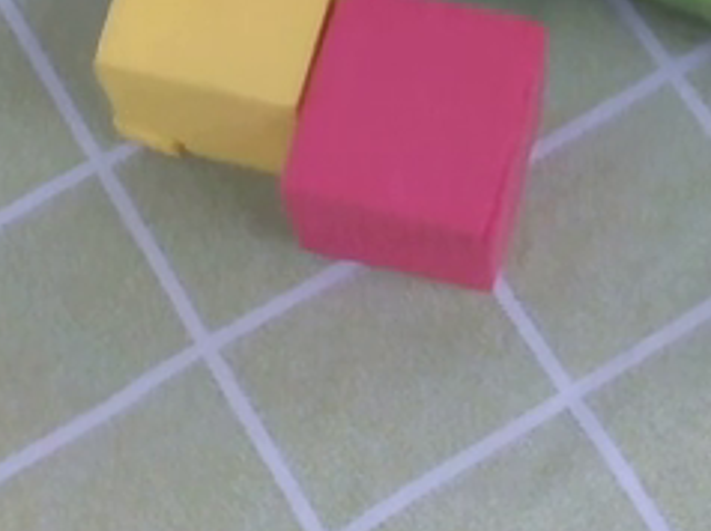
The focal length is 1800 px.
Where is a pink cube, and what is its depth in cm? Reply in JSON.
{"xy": [401, 177], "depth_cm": 29.3}
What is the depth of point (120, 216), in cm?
33.1
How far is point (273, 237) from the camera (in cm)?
32.9
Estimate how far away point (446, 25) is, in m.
0.303
